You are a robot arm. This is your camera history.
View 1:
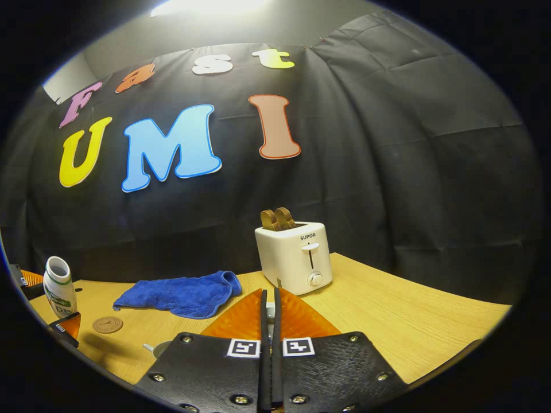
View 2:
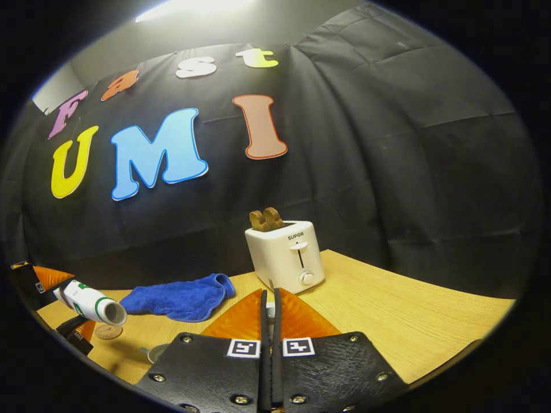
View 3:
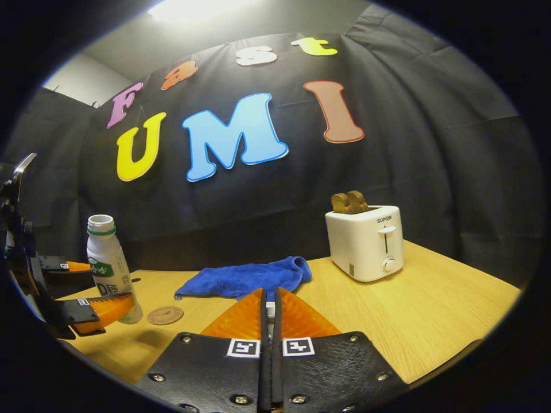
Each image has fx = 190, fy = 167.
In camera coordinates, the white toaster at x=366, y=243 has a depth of 303 millimeters.
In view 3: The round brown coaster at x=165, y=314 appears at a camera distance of 278 millimeters.
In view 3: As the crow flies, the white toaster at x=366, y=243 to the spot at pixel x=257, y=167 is 406 millimeters.
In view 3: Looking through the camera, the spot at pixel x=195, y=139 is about 575 millimeters away.
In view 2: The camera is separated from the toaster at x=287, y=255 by 332 millimeters.
